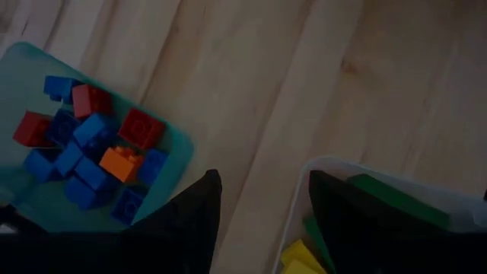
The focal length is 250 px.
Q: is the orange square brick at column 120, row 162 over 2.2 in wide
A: no
